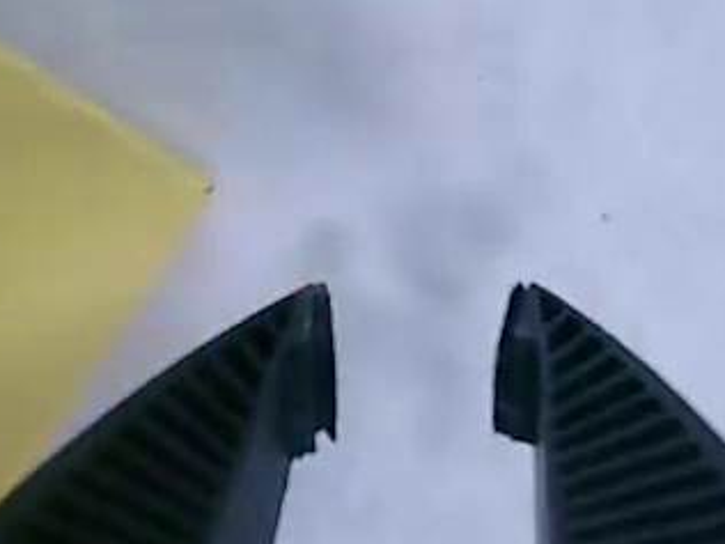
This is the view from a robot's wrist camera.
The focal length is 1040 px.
**Question:** Give me the range from the camera to pixel (310,292). Answer in a sentence.
**Answer:** The image puts pixel (310,292) at a depth of 5.1 inches.

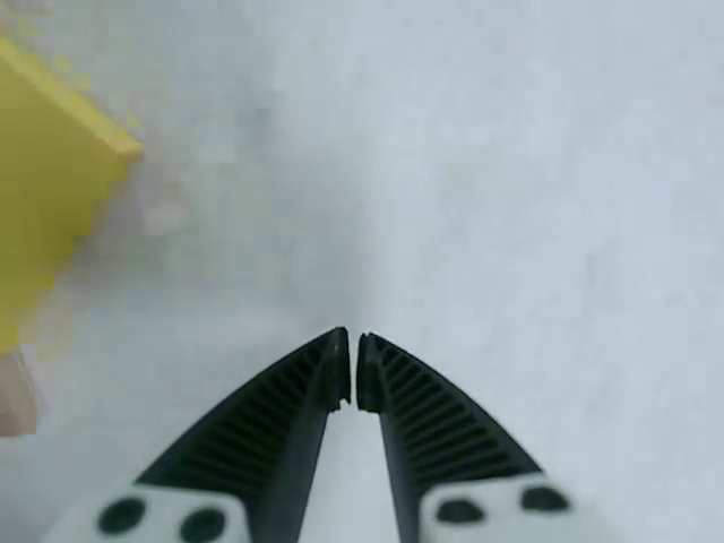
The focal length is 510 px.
**Question:** Give me the range from the camera to pixel (122,17). Answer in a sentence.
**Answer:** The image puts pixel (122,17) at a depth of 4.5 inches.

